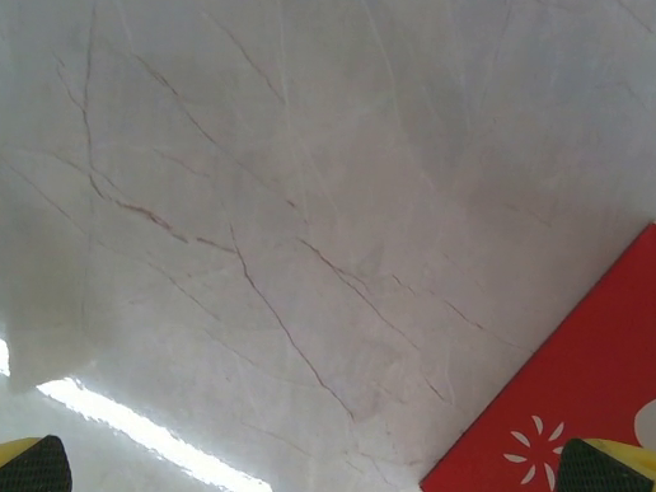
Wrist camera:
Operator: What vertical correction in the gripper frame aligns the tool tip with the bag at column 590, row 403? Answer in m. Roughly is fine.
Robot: 0.02m down
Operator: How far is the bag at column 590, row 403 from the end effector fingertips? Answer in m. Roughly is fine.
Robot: Approximately 0.09m
